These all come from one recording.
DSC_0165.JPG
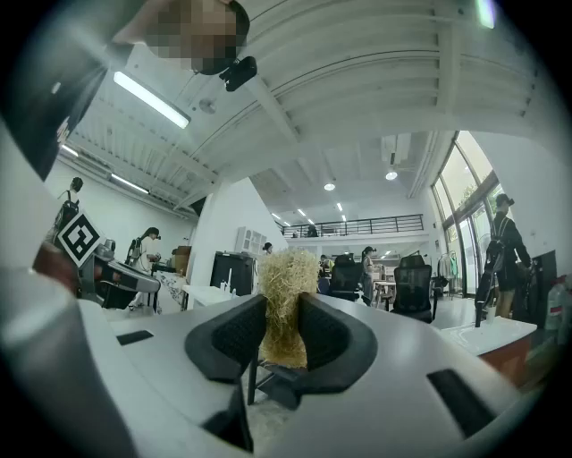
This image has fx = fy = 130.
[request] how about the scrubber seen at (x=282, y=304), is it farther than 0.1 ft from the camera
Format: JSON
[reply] {"answer": true}
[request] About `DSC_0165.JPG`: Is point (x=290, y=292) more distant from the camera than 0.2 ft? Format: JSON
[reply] {"answer": true}
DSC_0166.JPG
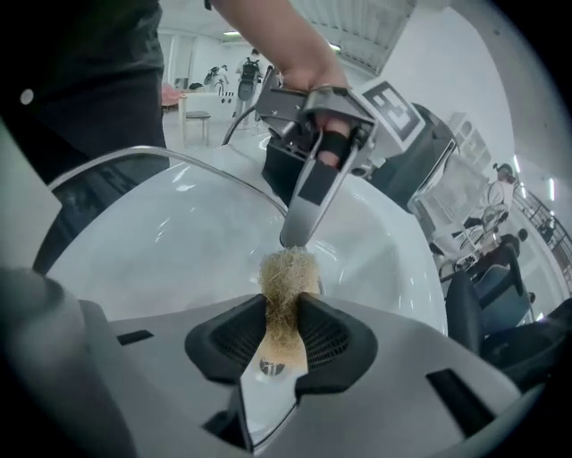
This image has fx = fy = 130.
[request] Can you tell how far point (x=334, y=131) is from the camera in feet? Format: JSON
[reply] {"answer_ft": 0.3}
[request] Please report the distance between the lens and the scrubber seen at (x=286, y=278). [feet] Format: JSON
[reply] {"answer_ft": 0.3}
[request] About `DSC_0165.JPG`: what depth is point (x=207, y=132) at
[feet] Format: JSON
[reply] {"answer_ft": 5.4}
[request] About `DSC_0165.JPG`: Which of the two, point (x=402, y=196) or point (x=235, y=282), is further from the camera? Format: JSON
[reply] {"answer": "point (x=402, y=196)"}
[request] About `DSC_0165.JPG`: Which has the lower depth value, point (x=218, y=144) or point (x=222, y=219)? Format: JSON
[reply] {"answer": "point (x=218, y=144)"}
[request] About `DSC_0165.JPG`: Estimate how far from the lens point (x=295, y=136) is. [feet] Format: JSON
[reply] {"answer_ft": 5.0}
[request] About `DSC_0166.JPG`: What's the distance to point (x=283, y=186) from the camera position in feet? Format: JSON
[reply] {"answer_ft": 0.5}
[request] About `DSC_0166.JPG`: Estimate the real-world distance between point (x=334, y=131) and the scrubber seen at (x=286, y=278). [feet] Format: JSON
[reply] {"answer_ft": 0.4}
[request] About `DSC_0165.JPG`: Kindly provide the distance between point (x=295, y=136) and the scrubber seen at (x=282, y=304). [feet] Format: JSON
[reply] {"answer_ft": 6.1}
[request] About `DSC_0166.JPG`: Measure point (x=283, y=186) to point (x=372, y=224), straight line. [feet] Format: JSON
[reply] {"answer_ft": 0.6}
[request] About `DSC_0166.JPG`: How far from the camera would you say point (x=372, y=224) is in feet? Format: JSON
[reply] {"answer_ft": 0.7}
